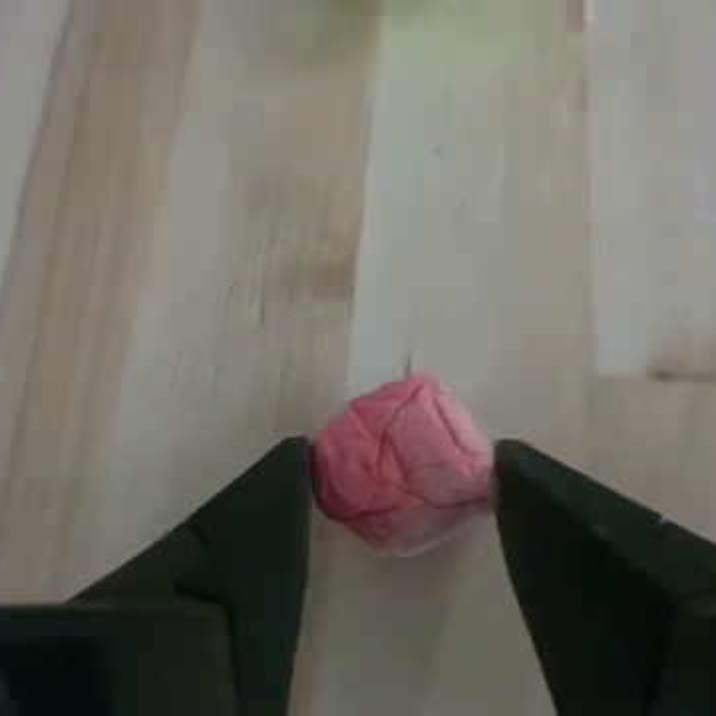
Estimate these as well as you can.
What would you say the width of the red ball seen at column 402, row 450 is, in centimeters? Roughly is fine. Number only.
3
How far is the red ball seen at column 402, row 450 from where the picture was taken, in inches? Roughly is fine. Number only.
4
